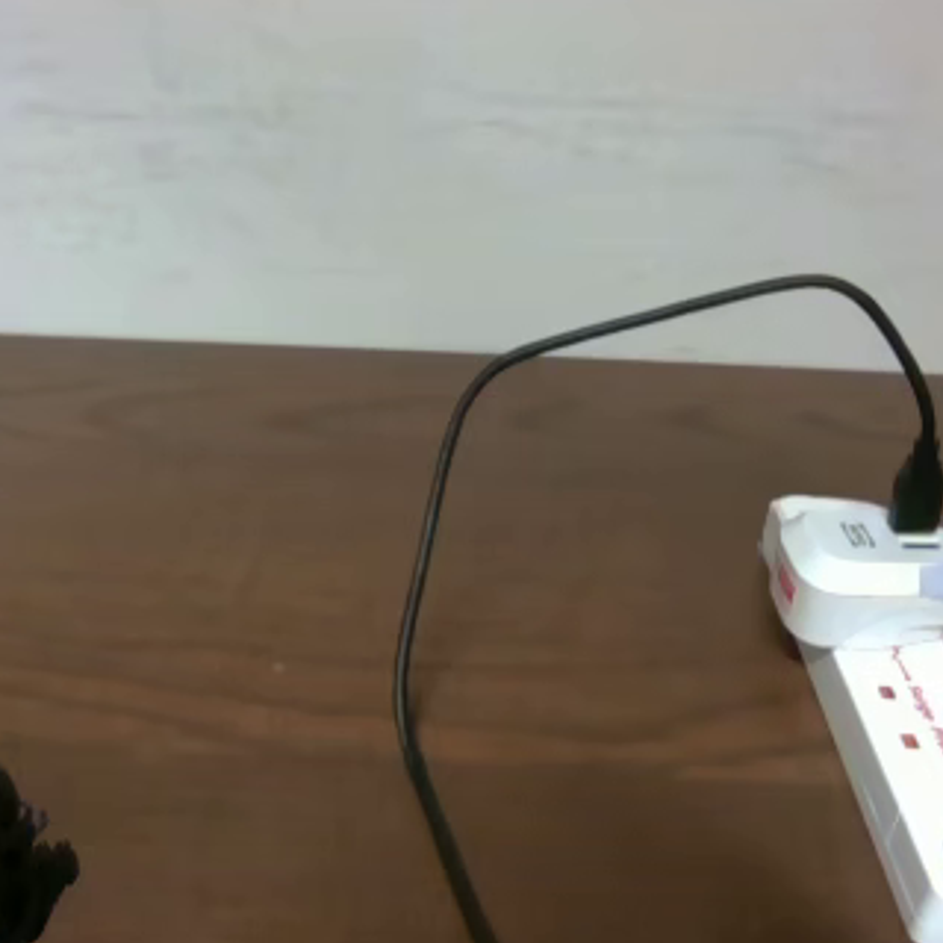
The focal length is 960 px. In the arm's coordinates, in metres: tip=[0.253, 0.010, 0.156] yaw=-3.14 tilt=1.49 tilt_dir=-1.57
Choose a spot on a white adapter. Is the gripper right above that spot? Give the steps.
White adapter: at (873, 587)
Where the gripper would land: below the picture
Offset right in the picture ≈ 0.132 m
Offset up in the picture ≈ 0.207 m
Picture right, in the arm's axes = (cos(yaw), sin(yaw)) = (cos(-3.14), sin(-3.14)) = (-1.000, -0.002)
Picture up, in the arm's axes = (-sin(yaw), cos(yaw)) = (0.002, -1.000)
Move = offset right · picture right + offset up · picture up = 0.132 · (-1.000, -0.002) + 0.207 · (0.002, -1.000) = (-0.132, -0.207) m
Target = tip + move = (0.253, 0.010) + (-0.132, -0.207) = (0.121, -0.197) m
Distance to move = √((-0.132)² + (-0.207)²) = 0.246 m
Lined up (within 0.02 m)? 0.246 ≥ 0.02, so no
